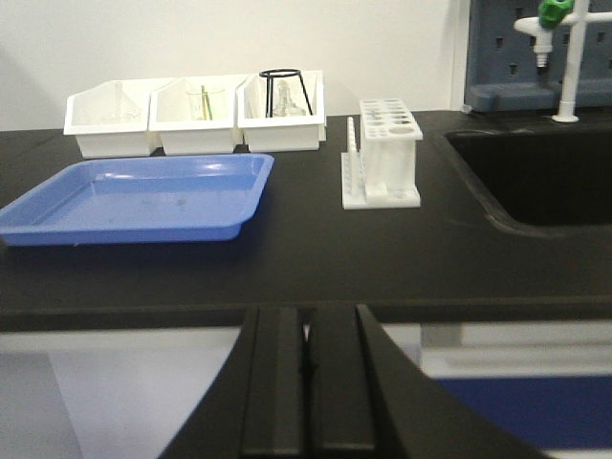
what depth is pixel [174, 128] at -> 84.8 cm.
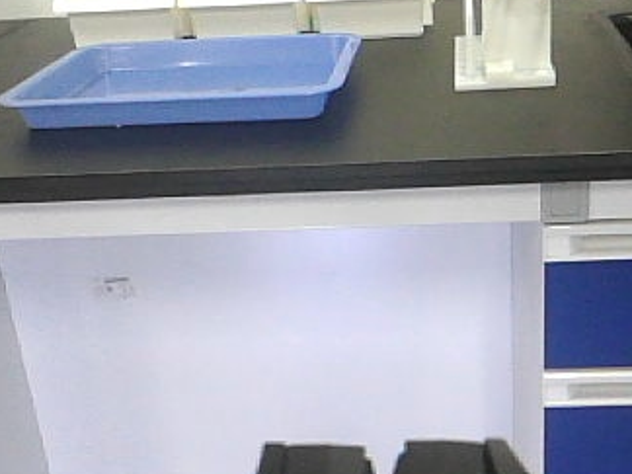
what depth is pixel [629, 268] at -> 80.0 cm.
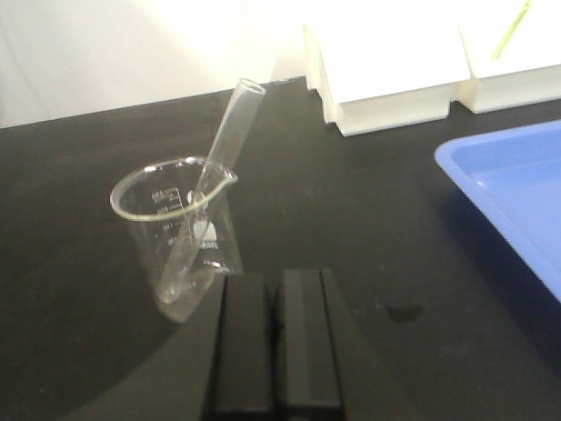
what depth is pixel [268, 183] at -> 47.7 cm.
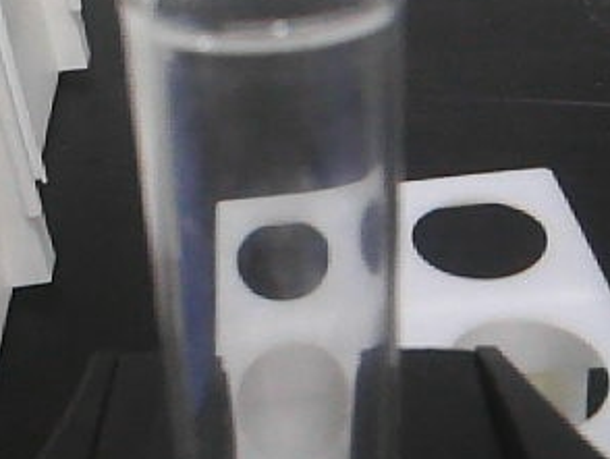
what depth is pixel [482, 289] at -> 29.9 cm.
